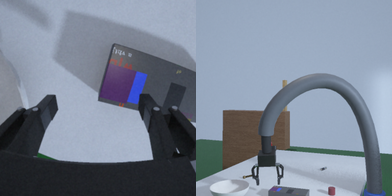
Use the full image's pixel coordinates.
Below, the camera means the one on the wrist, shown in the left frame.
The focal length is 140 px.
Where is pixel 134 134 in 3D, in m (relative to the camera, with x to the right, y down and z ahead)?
(0.055, 0.057, 0.211)

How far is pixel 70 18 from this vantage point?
0.531ft

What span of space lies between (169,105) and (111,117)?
0.08 m

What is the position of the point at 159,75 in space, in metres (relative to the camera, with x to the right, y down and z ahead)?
(0.069, -0.025, 0.151)

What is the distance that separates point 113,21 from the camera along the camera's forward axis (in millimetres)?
162

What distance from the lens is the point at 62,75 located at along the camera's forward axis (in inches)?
7.30

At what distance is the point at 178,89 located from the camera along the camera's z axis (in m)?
0.15

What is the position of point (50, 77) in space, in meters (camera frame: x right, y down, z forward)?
(-0.065, -0.027, 0.187)

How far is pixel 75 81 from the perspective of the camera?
7.38 inches

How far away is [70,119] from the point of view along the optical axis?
0.674 ft

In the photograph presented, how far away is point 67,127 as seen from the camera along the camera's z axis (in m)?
0.21

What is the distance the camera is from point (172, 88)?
0.15 metres

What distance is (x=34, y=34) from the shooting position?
16.8 centimetres
